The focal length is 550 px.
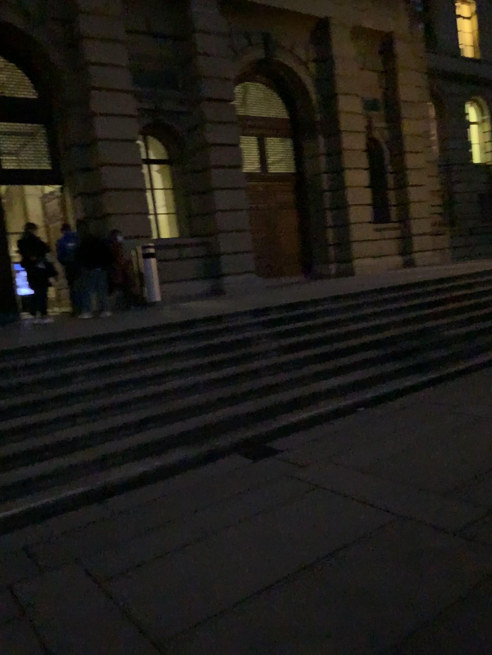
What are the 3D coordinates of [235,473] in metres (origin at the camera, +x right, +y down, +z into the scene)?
(-0.07, 1.25, 4.45)

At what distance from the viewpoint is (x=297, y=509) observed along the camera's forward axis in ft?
12.0

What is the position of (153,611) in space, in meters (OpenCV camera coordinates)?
(-0.45, 1.44, 2.69)

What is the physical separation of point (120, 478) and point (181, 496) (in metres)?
0.65

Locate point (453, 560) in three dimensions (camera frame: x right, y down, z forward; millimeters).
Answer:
(1074, 1236, 2812)

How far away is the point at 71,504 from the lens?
4145mm

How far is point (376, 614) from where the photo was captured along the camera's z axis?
247cm

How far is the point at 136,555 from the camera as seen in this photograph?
10.7ft

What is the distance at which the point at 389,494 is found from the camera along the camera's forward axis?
3705mm

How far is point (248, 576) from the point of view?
2912 mm

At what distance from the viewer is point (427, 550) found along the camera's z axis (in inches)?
116

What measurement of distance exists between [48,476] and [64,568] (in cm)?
139

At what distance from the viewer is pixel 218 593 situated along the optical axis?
9.12 feet

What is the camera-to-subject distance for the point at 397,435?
4828mm
